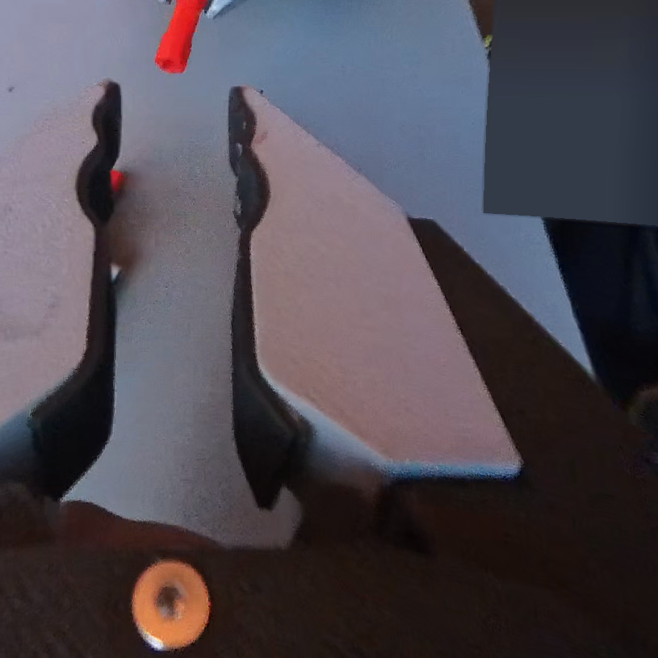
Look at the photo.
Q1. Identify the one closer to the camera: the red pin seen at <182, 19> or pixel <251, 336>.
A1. Pixel <251, 336>

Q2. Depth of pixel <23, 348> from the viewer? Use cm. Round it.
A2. 7cm

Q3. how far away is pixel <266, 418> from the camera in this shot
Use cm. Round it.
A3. 8cm

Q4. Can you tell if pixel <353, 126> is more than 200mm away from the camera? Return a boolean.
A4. True

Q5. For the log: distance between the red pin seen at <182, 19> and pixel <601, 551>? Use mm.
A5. 121mm

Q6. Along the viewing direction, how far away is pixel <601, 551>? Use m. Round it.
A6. 0.07m

